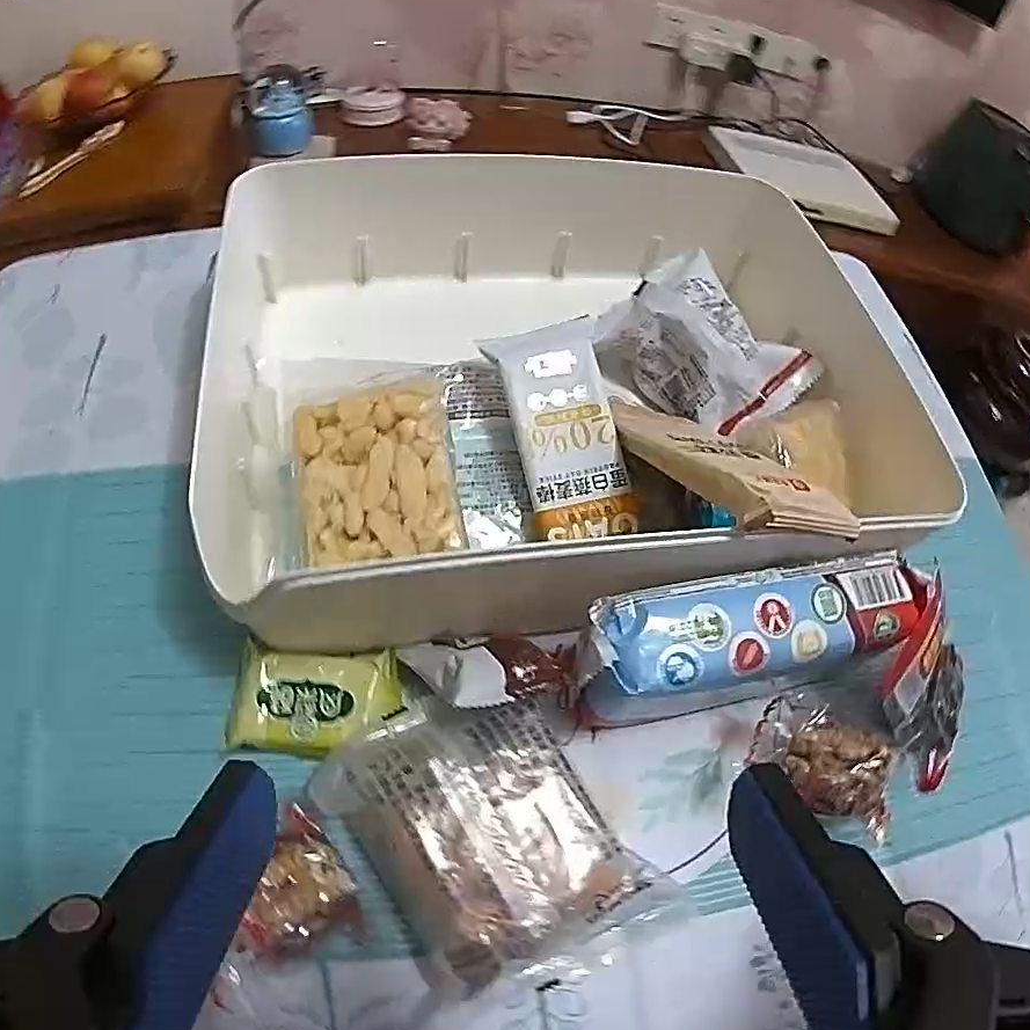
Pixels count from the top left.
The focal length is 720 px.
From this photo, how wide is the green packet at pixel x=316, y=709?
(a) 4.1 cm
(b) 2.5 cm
a
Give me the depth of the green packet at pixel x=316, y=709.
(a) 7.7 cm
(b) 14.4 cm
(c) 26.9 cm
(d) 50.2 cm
c
